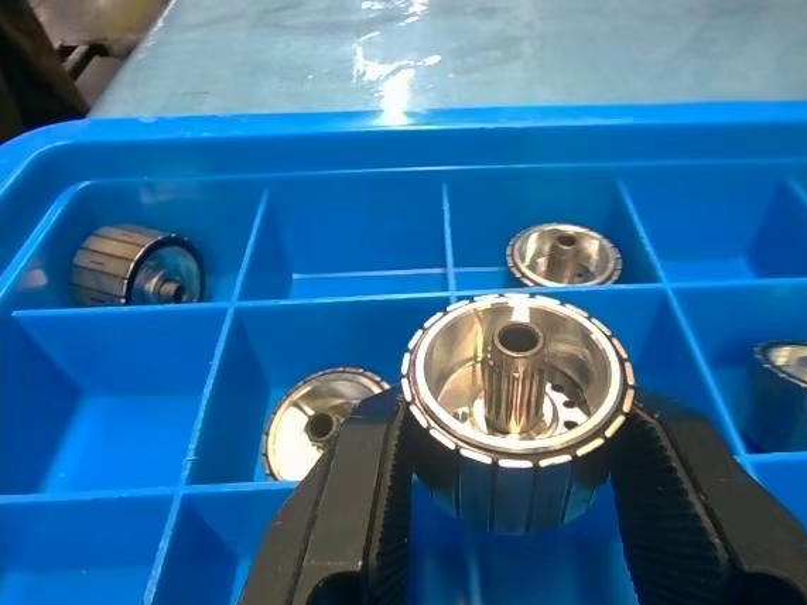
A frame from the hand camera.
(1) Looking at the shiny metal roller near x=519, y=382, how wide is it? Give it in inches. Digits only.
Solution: 1.3
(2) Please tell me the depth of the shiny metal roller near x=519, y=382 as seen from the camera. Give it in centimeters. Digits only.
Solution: 8.5
